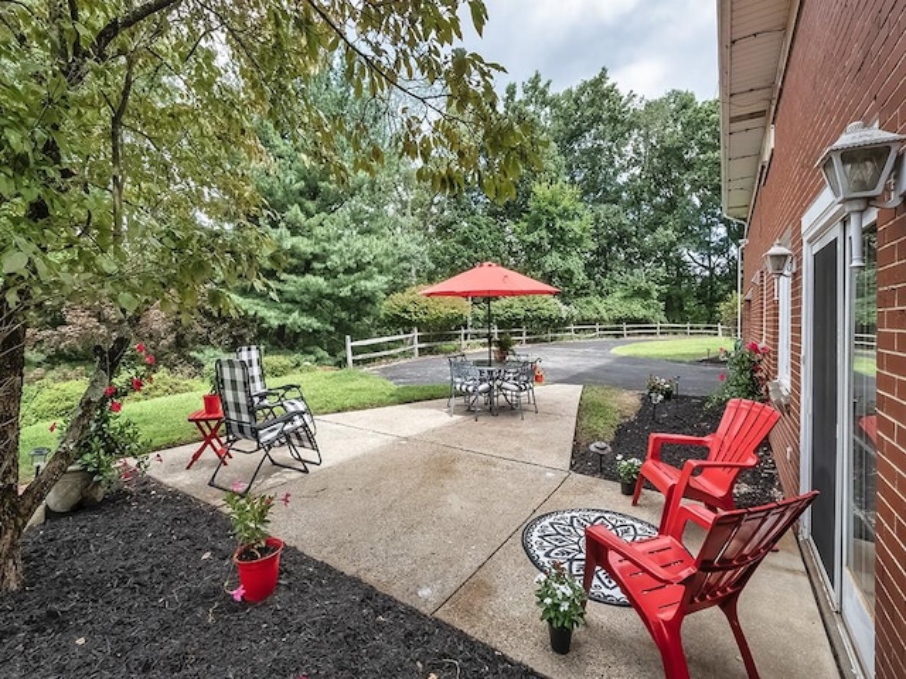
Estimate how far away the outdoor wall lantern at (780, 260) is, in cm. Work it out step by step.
Edges: (776, 242), (776, 278)
Real size ≈ 29.6 cm
Apparent size = 278 − 242 = 36 px
Focal length ≈ 440 px
Distance = focal length × real size / apparent size = 440 × 29.6 / 36 = 361.8 cm
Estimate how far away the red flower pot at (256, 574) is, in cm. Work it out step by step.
Edges: (267, 538), (266, 598)
Real size ≈ 32.3 cm
Apparent size = √((267 − 266)² + (598 − 538)²) = 60 px
Distance = focal length × real size / apparent size = 440 × 32.3 / 60 = 236.9 cm
